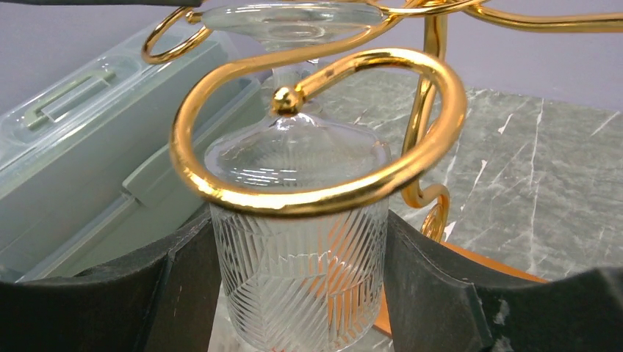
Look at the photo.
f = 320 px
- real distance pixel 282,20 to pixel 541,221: 40.5 centimetres.
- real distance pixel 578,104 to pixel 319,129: 54.6 centimetres.
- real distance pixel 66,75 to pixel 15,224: 24.3 centimetres.
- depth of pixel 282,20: 9.4 centimetres.
